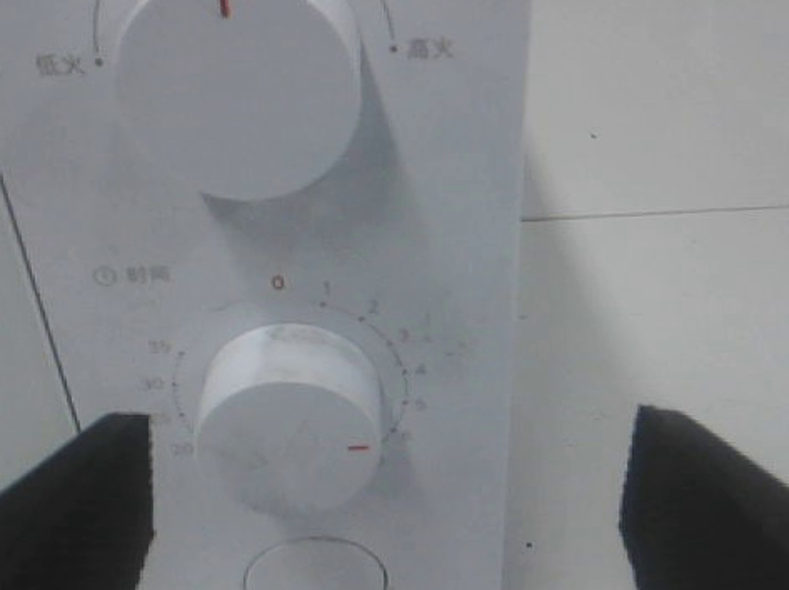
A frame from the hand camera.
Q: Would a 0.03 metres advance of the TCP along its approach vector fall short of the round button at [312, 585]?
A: Yes
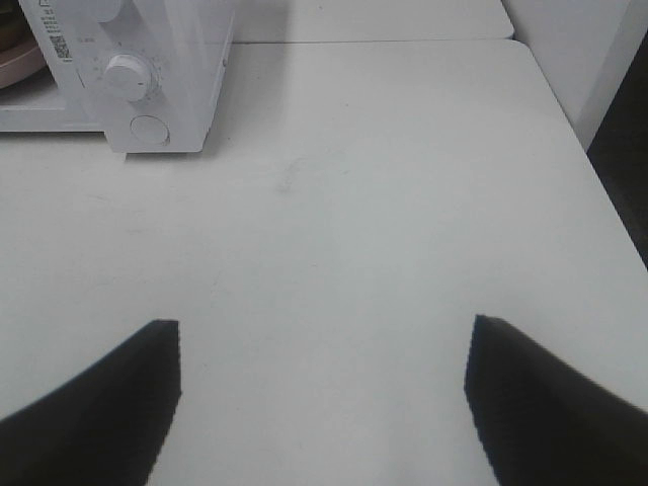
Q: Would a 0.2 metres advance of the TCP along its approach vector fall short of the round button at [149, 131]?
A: Yes
